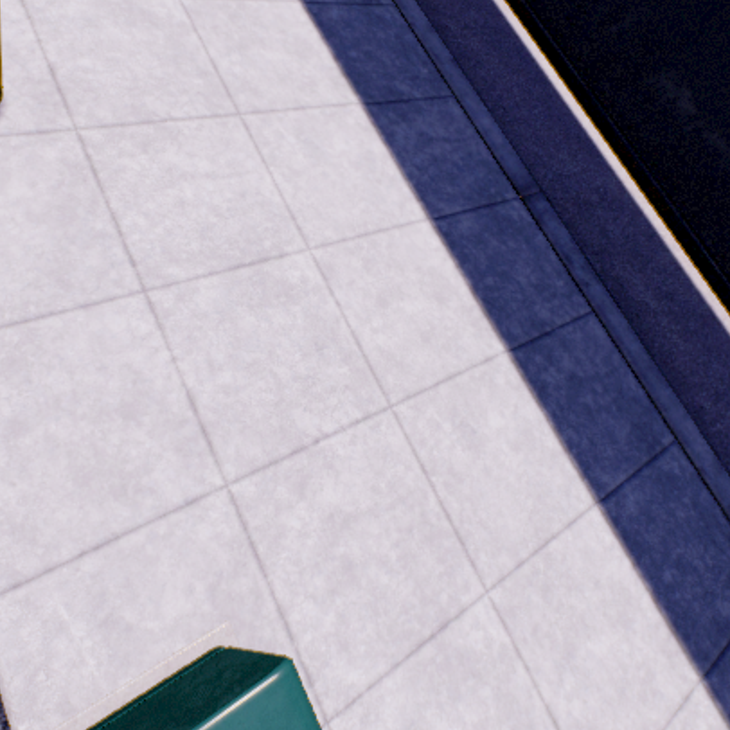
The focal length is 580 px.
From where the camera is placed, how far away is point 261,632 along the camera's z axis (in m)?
3.08

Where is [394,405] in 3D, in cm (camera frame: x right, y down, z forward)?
(17, 25, 398)

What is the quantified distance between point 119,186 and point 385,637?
10.3 feet

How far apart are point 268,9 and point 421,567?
4.71 metres

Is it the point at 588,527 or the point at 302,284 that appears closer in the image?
the point at 302,284

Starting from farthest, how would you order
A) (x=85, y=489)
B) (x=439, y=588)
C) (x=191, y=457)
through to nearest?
1. (x=439, y=588)
2. (x=191, y=457)
3. (x=85, y=489)

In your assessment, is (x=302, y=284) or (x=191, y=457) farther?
(x=302, y=284)

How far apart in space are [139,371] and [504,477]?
256 centimetres

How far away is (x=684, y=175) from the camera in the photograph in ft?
14.7

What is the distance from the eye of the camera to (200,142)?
394 centimetres

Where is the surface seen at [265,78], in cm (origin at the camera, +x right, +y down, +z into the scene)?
(-84, -240, 449)

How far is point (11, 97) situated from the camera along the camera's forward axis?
3.32 meters

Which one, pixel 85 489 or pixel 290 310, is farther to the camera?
pixel 290 310

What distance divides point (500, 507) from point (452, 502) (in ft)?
1.28

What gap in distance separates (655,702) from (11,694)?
3809 mm

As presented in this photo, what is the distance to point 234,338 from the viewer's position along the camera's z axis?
3.55 meters

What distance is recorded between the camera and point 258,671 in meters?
2.18

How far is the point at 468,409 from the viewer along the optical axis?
4291 mm

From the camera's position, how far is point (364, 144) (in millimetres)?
4771

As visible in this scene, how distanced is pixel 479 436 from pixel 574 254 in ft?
7.70

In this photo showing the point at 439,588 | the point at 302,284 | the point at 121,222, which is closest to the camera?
the point at 121,222

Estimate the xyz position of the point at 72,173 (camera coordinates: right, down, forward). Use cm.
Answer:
(-187, -122, 337)

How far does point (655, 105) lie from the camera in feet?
14.5
